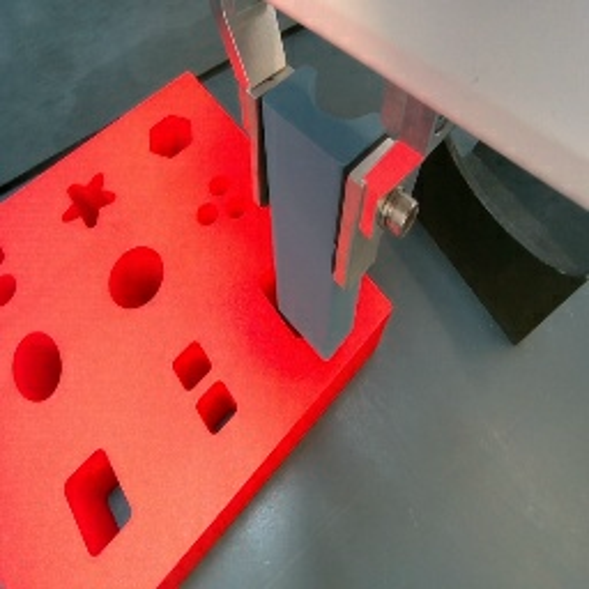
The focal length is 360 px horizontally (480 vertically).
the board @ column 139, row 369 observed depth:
211 mm.
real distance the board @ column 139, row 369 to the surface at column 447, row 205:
232 mm.
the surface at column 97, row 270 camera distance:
235 mm.
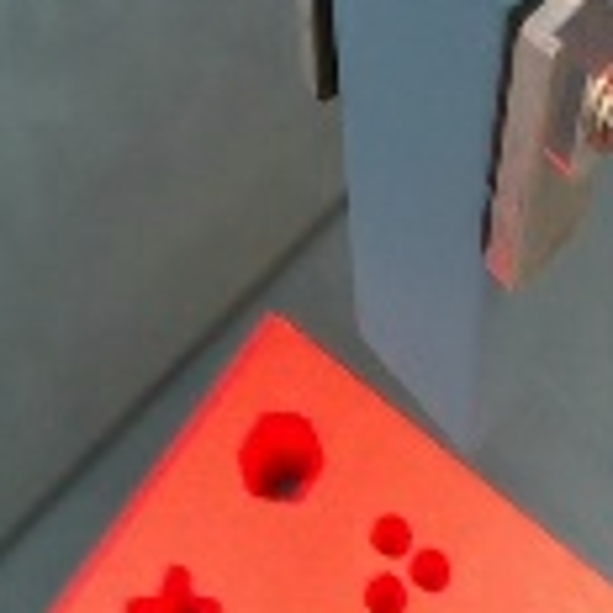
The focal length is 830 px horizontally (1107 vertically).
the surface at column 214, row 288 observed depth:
457 mm.
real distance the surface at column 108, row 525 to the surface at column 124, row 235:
110 mm.
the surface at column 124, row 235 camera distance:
434 mm.
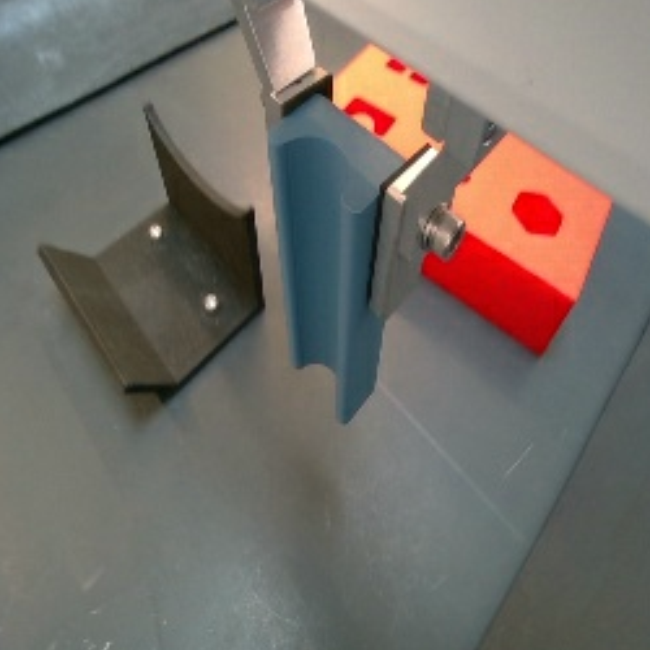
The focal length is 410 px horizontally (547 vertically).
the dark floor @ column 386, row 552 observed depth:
231 mm.
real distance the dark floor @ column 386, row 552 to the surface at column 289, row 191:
169 mm.
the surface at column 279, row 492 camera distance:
244 mm.
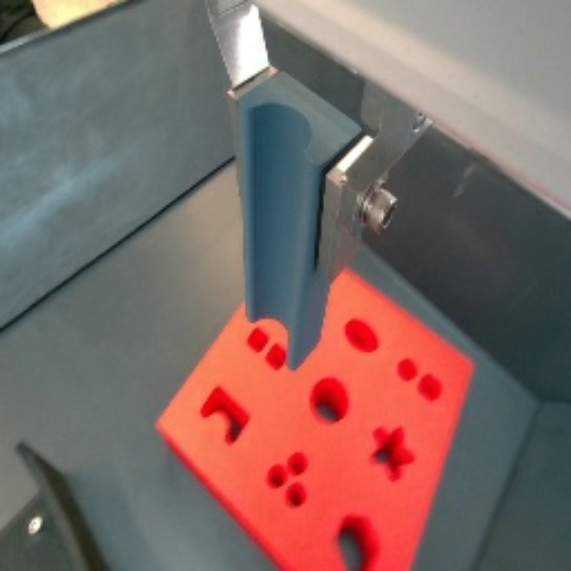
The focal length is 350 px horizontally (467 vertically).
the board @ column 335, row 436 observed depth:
323 mm.
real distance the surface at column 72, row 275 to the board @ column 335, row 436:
362 mm.
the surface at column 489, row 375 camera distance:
414 mm.
